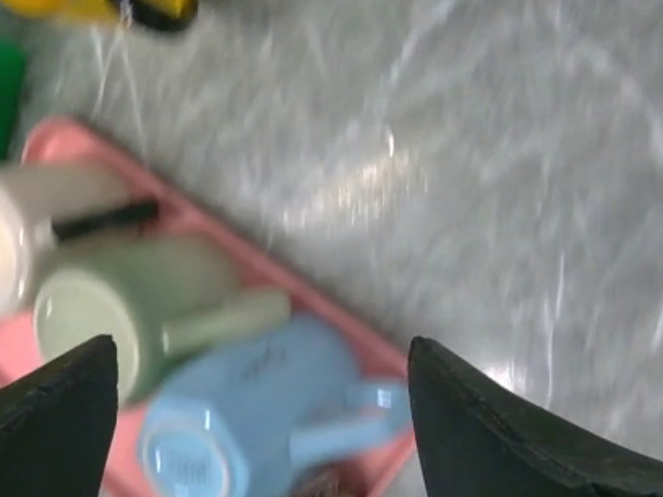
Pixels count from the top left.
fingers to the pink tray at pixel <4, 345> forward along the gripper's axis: 7 inches
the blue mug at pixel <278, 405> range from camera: 11 inches
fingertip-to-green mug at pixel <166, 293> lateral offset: left by 2 inches
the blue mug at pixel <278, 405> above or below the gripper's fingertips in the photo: below
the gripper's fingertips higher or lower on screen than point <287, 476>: higher
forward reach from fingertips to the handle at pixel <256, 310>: 4 inches
